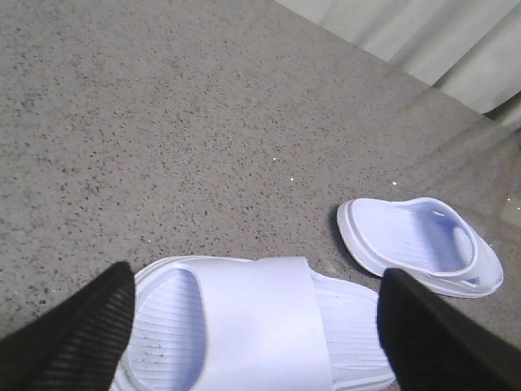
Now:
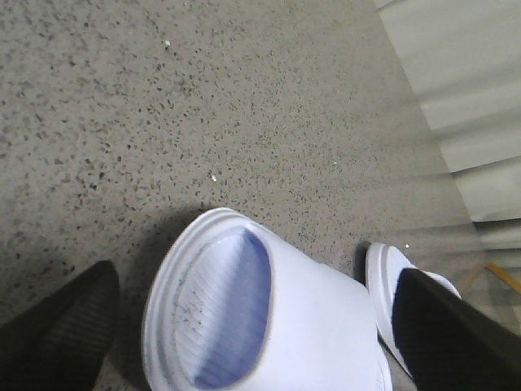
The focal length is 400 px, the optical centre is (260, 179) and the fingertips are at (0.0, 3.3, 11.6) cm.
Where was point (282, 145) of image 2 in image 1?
[208, 177]
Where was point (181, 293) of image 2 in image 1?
[130, 344]
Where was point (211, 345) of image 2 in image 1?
[180, 367]
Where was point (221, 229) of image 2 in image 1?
[150, 281]
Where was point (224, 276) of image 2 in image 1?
[176, 311]
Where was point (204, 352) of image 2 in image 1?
[175, 374]
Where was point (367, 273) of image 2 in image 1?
[341, 233]
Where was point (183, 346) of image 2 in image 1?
[147, 378]
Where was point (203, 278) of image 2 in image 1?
[151, 323]
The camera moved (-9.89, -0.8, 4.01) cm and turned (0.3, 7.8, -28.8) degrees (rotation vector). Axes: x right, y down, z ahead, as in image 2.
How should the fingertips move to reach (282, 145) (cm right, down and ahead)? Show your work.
Same point in image 1: (208, 177)
Lens distortion: small
Without the rotation = (208, 177) rotated by (-0.3, -7.8, 28.8) degrees = (161, 140)
Parallax in x = 161 - 282 = -121 px
Pixels from centre = 161 - 260 = -99 px
Depth = (focal length * move right - pixels from centre * move ahead) / parallax = (400 * (-9.89) - (-99) * 4.01) / (-121) = (-3956 - (-396.99)) / (-121) = -3559.01 / (-121) = 29.4 cm
Right of the camera = (x - centre x) * depth / focal length = (282 - 260) * 29.4 / 400 = 1.6 cm
Down from the camera = (y - centre y) * depth / focal length = (145 - 179) * 29.4 / 400 = -2.5 cm
From the fingertips = (right, down, depth) - fingertips = (1.6, -2.5, 29.4) - (0.0, 3.3, 11.6) = (1.6, -5.8, 17.8) cm
Between the fingers? no
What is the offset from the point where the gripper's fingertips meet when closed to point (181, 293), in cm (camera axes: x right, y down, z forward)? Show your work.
Same point in image 1: (130, 344)
Lens distortion: small
Without the rotation = (130, 344) rotated by (-0.3, -7.8, 28.8) degrees = (-2, 255)
Parallax in x = -2 - 181 = -183 px
Pixels from centre = -2 - 260 = -262 px
Depth = (focal length * move right - pixels from centre * move ahead) / parallax = (400 * (-9.89) - (-262) * 4.01) / (-183) = (-3956 - (-1050.62)) / (-183) = -2905.38 / (-183) = 15.9 cm
Right of the camera = (x - centre x) * depth / focal length = (181 - 260) * 15.9 / 400 = -3.1 cm
Down from the camera = (y - centre y) * depth / focal length = (293 - 179) * 15.9 / 400 = 4.5 cm
From the fingertips = (right, down, depth) - fingertips = (-3.1, 4.5, 15.9) - (0.0, 3.3, 11.6) = (-3.1, 1.2, 4.3) cm
Between the fingers? no
